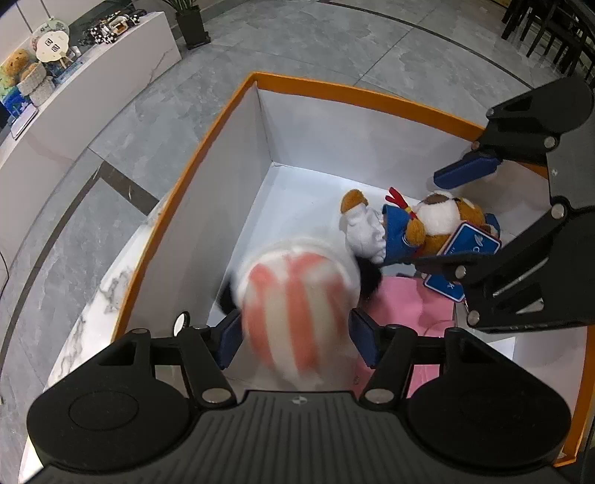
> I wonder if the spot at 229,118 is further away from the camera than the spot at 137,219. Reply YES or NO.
NO
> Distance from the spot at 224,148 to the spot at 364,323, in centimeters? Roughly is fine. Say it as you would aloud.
thirteen centimetres
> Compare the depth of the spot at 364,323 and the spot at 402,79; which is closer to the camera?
the spot at 364,323
